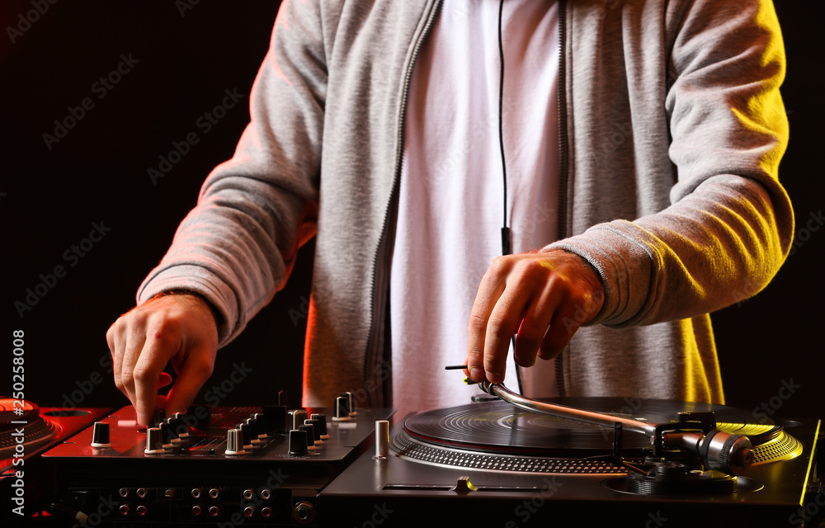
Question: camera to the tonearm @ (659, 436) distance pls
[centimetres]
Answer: 90.7 centimetres

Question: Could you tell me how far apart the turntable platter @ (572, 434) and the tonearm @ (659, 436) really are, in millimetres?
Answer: 111 millimetres

